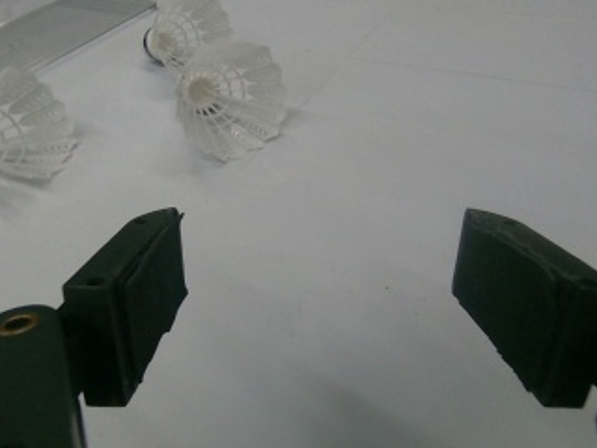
Q1. How far from the camera would you say the surface at (590, 420) is? I need it in cm.
A1. About 12.3 cm.

Q2. Which is at less depth: the surface at (314, 30) or the surface at (338, 290)?
A2. The surface at (338, 290).

Q3. Could you estimate how far the surface at (150, 239) is from the camera? I need it in cm.
A3. About 8.2 cm.

Q4. The surface at (521, 148) or the surface at (193, 266), which one's closer?
A4. The surface at (193, 266).

Q5. From where this photo was taken, how far away is the surface at (295, 271)? I need it in cm.
A5. About 17.2 cm.

Q6. Straight-line distance, the surface at (338, 290) to the surface at (295, 271)? I need it in cm.
A6. About 2.0 cm.

